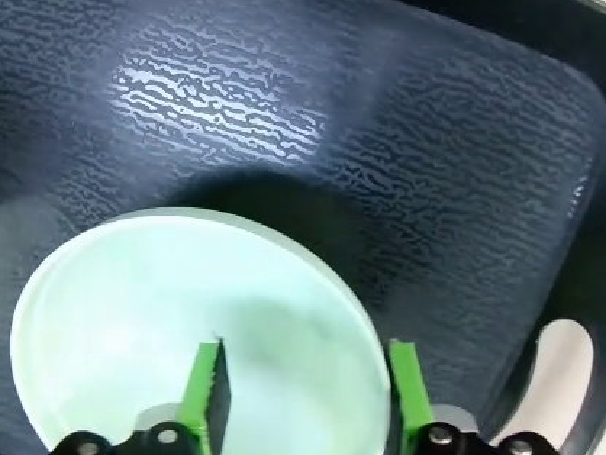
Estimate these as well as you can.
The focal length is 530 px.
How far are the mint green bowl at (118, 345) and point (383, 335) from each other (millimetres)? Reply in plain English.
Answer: As the crow flies, the mint green bowl at (118, 345) to point (383, 335) is 95 millimetres.
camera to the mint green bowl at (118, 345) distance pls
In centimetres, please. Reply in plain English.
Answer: The mint green bowl at (118, 345) lies at roughly 16.7 centimetres from the camera.
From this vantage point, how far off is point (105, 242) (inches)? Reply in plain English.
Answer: The range from the camera to point (105, 242) is 5.8 inches.
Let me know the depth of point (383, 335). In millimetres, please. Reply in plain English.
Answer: Point (383, 335) sits 191 millimetres from the camera.
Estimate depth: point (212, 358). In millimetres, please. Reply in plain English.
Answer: Looking through the camera, point (212, 358) is about 136 millimetres away.
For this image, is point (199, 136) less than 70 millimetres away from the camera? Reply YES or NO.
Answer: NO
